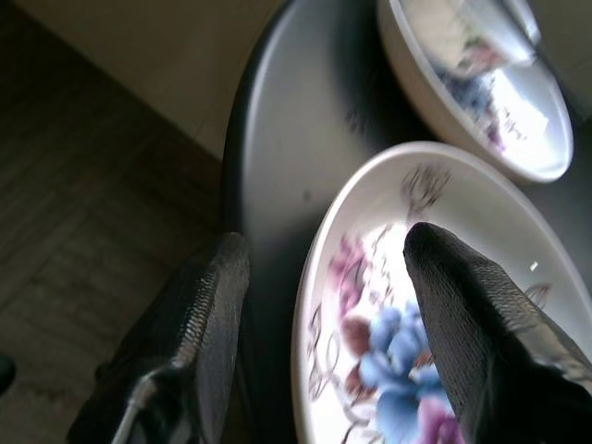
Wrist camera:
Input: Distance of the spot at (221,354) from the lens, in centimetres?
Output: 7.1 cm.
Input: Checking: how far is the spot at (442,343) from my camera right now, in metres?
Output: 0.081 m.
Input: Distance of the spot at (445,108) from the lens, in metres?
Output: 0.219 m.
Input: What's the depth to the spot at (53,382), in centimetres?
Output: 66.7 cm.
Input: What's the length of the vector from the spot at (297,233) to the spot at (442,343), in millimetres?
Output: 92 mm.
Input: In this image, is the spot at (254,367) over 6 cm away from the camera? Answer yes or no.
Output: Yes.
